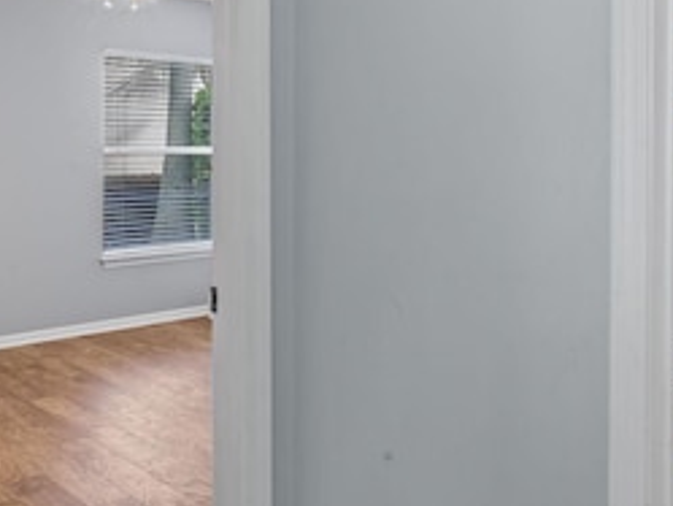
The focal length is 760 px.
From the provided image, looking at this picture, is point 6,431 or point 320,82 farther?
point 6,431

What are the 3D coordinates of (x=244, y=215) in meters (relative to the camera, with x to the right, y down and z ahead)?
(-0.17, -0.08, 1.65)

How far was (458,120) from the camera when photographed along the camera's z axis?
1296 millimetres

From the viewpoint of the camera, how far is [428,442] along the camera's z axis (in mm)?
1425

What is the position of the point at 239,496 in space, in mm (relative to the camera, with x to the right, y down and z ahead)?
(-168, 482, 1732)

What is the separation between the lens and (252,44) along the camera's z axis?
160cm

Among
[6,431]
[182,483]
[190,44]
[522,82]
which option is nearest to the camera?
[522,82]

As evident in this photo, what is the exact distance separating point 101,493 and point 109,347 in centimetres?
230

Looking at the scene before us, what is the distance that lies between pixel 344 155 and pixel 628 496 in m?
0.82

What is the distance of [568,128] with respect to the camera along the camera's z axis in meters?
1.10

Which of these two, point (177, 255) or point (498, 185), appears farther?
point (177, 255)

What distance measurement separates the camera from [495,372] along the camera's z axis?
1.28 metres

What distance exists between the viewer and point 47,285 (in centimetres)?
566

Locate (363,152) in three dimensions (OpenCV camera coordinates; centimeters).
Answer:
(6, -20, 150)

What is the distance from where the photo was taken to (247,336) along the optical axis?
5.50 feet

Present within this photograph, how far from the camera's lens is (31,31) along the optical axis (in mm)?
5370

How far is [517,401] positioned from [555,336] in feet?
0.46

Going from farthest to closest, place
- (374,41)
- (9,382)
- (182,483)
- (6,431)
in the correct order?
1. (9,382)
2. (6,431)
3. (182,483)
4. (374,41)

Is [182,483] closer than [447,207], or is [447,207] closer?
[447,207]

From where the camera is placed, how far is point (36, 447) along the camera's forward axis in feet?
12.4

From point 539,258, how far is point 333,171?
1.77 ft

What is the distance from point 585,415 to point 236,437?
813mm

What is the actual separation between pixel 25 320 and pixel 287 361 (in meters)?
4.27
